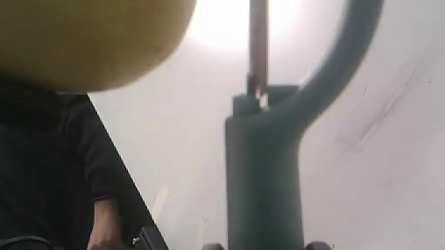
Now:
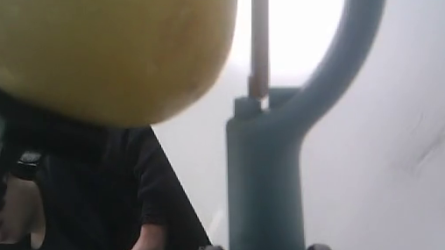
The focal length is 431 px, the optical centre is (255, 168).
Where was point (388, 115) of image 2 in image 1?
hidden
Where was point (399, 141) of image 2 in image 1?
[342, 116]
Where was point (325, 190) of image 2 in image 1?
hidden
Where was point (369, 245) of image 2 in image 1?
[312, 222]
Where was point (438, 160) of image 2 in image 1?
[380, 135]
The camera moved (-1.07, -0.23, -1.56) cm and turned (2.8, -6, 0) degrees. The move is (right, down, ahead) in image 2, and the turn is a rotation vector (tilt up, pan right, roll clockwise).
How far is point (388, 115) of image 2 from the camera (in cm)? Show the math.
Match in image 1: hidden, so can't triangulate
Estimated depth ~ 32.3 cm
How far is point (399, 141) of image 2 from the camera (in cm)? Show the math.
Match in image 1: (342, 116)
Lens distortion: small
Corrected for the turn = (342, 116) rotated by (-2.8, 6, 0) degrees = (390, 136)
Shift in x = 390 - 399 = -9 px, too small to triangulate
Estimated depth ~ 31.1 cm
